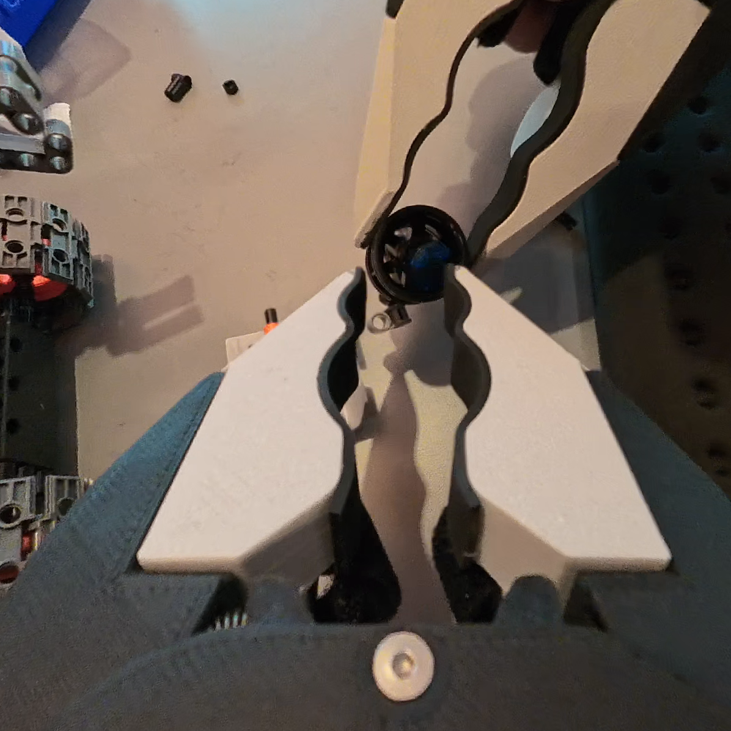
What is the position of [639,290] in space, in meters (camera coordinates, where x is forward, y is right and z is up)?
(0.170, 0.101, 0.028)

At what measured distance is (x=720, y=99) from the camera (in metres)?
0.19

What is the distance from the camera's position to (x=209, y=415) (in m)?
0.09

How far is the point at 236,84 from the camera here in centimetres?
27.2

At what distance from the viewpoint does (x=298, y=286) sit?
0.717 feet

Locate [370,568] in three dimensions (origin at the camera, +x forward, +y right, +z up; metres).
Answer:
(0.152, 0.003, -0.059)

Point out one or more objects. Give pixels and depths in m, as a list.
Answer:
- small black wheel (402, 246): 0.152 m

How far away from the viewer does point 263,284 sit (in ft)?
0.73

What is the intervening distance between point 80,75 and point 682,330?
1.144ft

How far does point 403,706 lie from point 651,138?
22.2 centimetres

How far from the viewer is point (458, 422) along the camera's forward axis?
18.5 centimetres

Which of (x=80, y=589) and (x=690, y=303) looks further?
(x=690, y=303)

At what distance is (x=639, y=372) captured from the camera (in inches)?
6.37

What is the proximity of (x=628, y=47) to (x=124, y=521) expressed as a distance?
152mm

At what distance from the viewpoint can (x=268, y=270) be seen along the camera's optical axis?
22.4 cm
